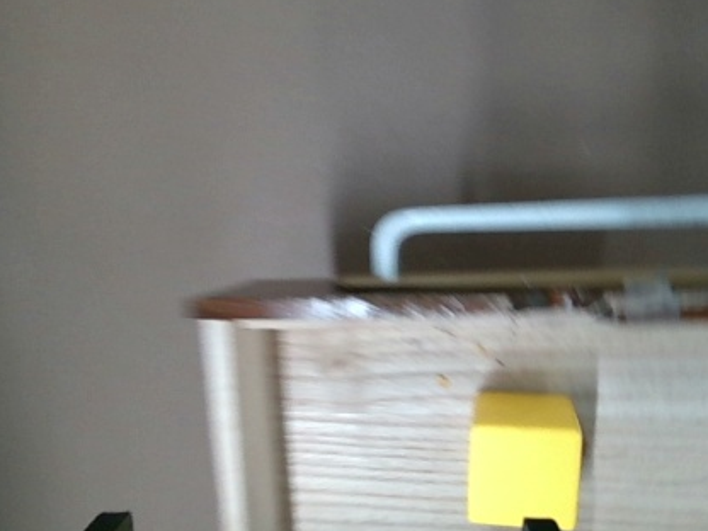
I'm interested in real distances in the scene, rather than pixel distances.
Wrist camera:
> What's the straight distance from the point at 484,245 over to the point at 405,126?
~9.3 centimetres
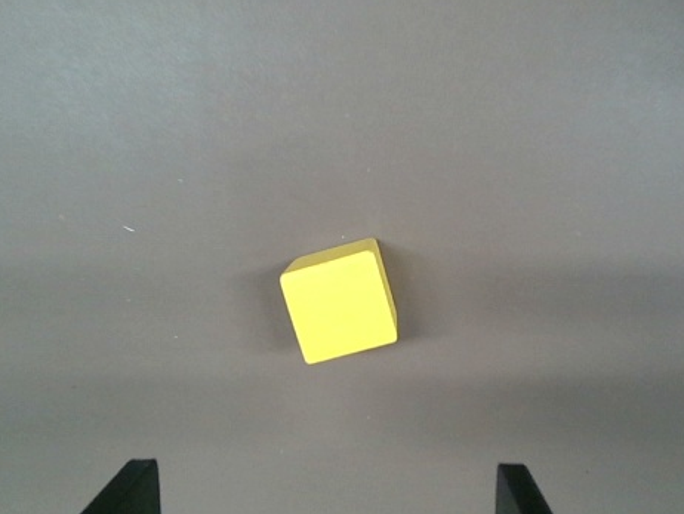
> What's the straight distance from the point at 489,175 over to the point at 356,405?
~15.5 centimetres
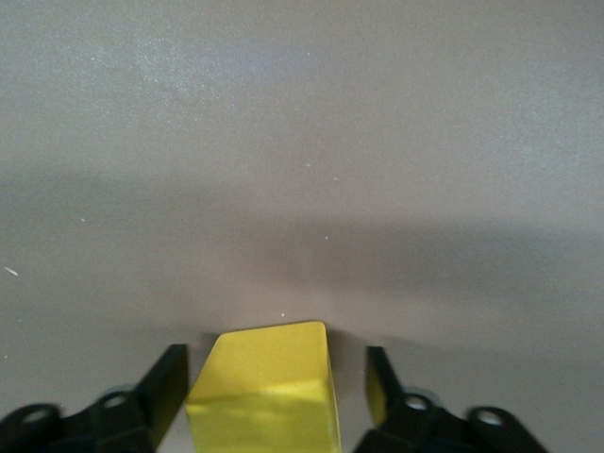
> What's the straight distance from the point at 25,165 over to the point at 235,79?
~9.6 centimetres
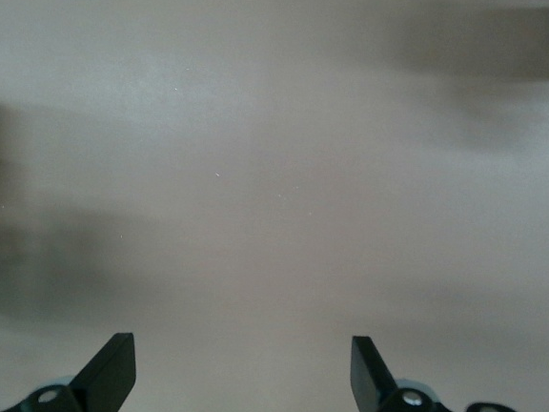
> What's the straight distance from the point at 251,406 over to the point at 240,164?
~39.5 centimetres
